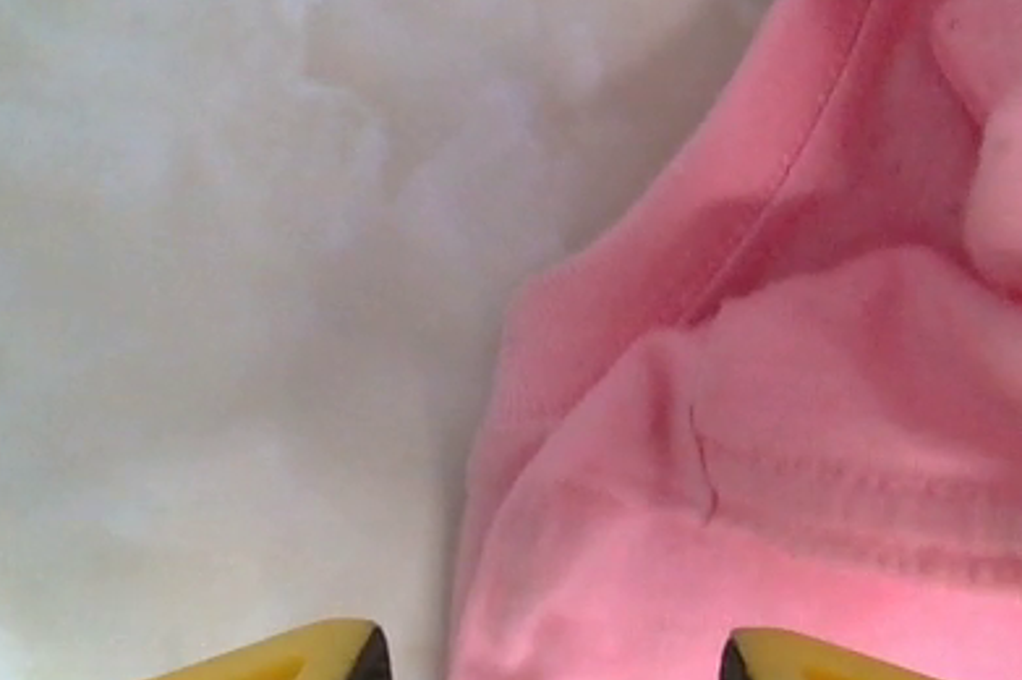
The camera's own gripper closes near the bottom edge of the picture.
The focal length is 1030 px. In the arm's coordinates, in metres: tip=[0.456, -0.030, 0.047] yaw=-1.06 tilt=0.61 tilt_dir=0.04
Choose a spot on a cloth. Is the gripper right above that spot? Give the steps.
Cloth: pixel (978, 370)
Where the gripper would land: (487, 613)
Gap right in the picture ~ 0.046 m
Gap up in the picture ~ 0.028 m
Picture right, in the arm's axes = (cos(yaw), sin(yaw)) = (cos(-1.06), sin(-1.06)) = (0.489, -0.872)
Picture up, in the arm's axes = (-sin(yaw), cos(yaw)) = (0.872, 0.489)
Move = gap right * picture right + gap up * picture up = 0.046 * (0.489, -0.872) + 0.028 * (0.872, 0.489) = (0.047, -0.026) m
Target = tip + move = (0.456, -0.030) + (0.047, -0.026) = (0.503, -0.056) m
Length of the move = sqrt(0.047**2 + (-0.026)**2) = 0.054 m
Lined up (within 0.02 m)? 0.054 >= 0.02, so no
